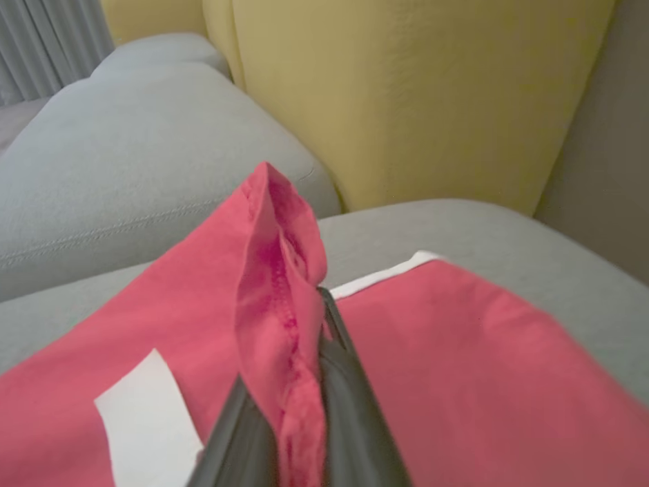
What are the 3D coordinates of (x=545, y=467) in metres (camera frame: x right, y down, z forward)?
(0.075, 0.076, 0.112)

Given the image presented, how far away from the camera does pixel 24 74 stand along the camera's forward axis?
256.9cm

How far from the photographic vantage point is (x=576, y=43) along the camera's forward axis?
411 mm

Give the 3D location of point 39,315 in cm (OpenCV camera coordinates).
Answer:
(-21.2, 5.3, 23.1)

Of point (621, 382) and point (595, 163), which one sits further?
point (595, 163)

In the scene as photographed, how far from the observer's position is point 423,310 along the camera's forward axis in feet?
0.559

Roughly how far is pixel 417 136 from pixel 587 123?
24.6 cm

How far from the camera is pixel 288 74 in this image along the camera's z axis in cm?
70.1

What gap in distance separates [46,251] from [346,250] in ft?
1.178

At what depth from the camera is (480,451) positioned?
0.112m

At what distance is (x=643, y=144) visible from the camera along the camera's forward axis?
42.6 cm

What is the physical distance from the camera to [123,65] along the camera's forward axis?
136.7 centimetres

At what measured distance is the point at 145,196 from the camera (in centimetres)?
42.7

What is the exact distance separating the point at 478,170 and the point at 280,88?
0.503m

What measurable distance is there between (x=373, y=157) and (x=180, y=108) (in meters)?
0.438

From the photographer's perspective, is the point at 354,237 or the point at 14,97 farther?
the point at 14,97

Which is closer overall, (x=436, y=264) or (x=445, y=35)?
(x=436, y=264)

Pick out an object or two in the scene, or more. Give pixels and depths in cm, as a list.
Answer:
- red garment [478, 383]: 14.0 cm
- grey cushion [547, 258]: 28.3 cm
